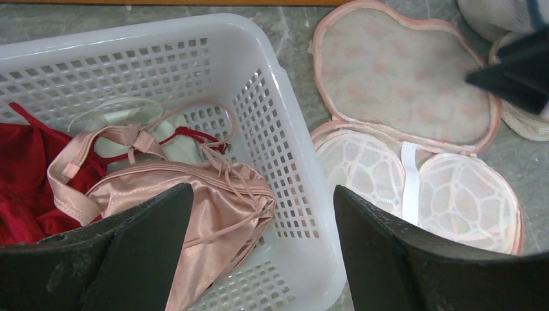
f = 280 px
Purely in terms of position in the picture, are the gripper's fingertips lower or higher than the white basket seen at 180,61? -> The gripper's fingertips are lower in the picture.
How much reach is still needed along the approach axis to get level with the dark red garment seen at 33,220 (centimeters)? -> Roughly 1.7cm.
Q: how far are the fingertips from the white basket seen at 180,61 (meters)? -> About 0.174m straight-line.
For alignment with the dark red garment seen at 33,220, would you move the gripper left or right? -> The dark red garment seen at 33,220? left.
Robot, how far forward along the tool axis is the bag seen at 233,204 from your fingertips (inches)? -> 1.7in in the pointing direction.
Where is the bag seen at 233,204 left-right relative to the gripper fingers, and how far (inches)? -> Close to 1.2in left.
